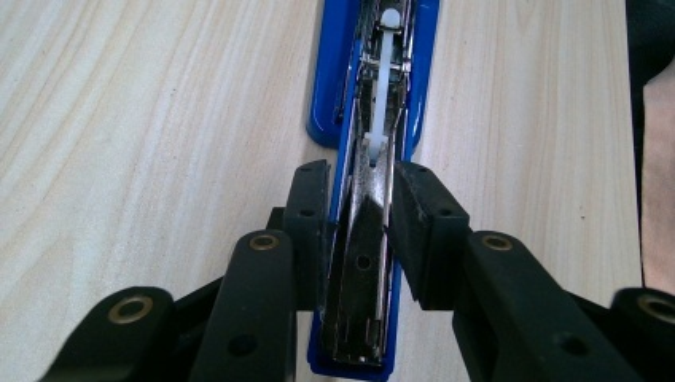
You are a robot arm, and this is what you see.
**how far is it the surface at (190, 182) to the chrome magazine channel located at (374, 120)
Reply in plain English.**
Just about 80 mm.

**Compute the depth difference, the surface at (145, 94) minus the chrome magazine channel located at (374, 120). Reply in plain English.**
40 mm, approximately.

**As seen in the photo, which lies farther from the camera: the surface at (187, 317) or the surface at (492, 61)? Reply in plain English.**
The surface at (492, 61) sits farther back.

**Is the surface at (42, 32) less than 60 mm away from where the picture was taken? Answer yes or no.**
No.

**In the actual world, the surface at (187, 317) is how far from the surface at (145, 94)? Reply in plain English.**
I get 116 mm.

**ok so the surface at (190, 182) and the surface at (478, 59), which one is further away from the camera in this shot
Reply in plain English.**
The surface at (478, 59) is further away.

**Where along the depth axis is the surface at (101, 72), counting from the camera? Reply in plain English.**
146 mm or so.

